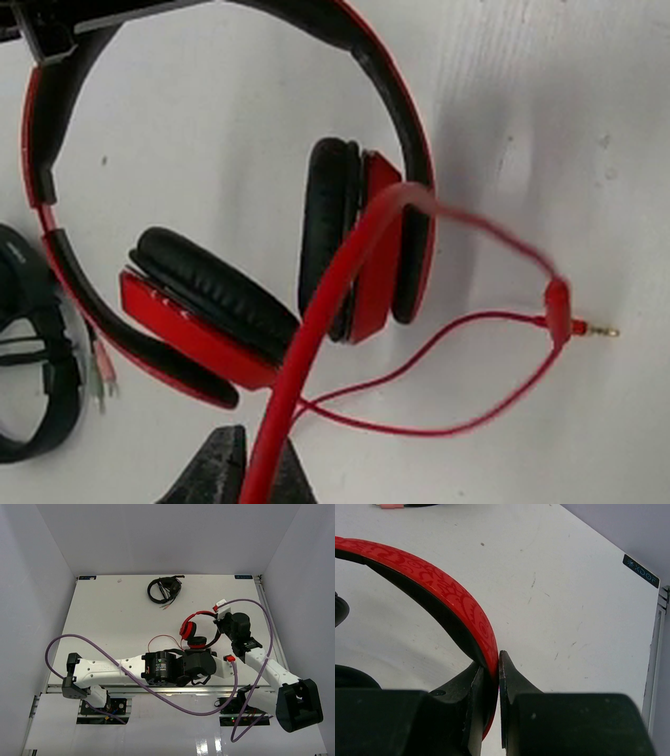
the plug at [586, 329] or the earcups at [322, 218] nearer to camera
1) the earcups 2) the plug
1)
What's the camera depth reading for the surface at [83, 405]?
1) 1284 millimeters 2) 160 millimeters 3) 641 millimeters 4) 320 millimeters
3)
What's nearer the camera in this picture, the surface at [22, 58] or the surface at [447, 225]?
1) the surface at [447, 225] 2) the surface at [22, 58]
1)
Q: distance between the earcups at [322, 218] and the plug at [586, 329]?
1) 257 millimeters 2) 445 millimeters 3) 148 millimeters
3)
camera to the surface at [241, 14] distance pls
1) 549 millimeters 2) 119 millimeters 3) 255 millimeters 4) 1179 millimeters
1)
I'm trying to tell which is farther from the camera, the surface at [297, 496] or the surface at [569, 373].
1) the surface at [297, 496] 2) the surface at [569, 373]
2)
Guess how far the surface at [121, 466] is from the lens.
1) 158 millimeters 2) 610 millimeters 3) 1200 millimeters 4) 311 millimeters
2)
